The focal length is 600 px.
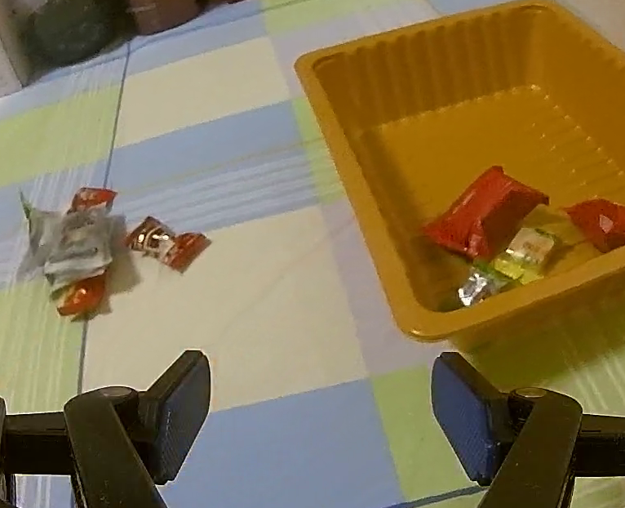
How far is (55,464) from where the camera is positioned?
0.285ft

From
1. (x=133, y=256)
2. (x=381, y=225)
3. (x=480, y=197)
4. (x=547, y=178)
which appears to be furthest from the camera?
(x=133, y=256)

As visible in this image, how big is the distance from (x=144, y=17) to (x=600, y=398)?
655mm

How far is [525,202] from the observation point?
0.340m

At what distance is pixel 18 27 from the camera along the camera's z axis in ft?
2.191

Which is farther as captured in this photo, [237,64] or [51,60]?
[51,60]

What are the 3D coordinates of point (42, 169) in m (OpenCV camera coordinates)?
(-0.258, -0.078, 0.541)

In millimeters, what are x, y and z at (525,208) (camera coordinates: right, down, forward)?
(125, -26, 343)

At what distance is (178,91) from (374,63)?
233 millimetres

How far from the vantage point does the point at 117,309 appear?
1.282 ft

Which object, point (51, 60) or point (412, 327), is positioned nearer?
point (412, 327)

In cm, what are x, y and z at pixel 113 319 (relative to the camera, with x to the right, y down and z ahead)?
(-13.1, 4.4, 38.6)

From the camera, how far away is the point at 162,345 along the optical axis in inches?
14.21

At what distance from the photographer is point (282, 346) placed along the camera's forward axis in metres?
0.342

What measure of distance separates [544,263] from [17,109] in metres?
0.603

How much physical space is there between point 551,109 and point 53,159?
450 millimetres

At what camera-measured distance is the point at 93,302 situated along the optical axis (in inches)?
15.24

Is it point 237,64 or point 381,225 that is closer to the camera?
point 381,225

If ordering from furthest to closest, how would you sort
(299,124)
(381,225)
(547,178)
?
(299,124) → (547,178) → (381,225)

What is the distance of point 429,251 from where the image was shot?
14.21 inches

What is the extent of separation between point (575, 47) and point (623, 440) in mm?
386

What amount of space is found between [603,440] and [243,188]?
15.19 inches

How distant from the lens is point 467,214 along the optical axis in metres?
0.340
